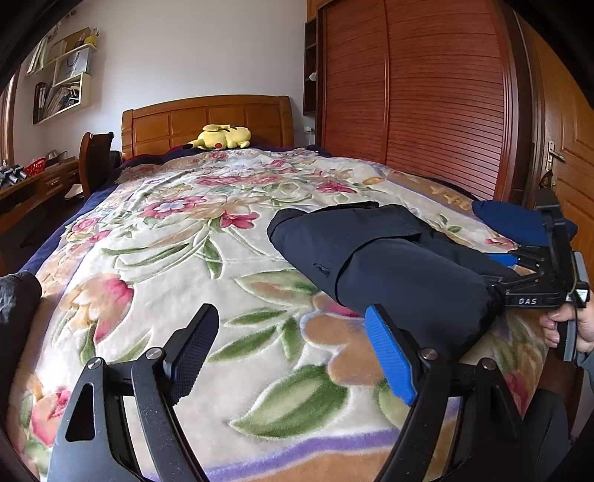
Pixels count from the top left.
Could you estimate how far point (209, 319) is from the camera?
Answer: around 0.101 m
How far is point (260, 75) from where the picture was taken?
Answer: around 1.503 m
How far is point (260, 75) to point (291, 250)?
Answer: around 1.901 m
What's the camera depth reading for point (325, 431)?
Answer: around 0.132 m
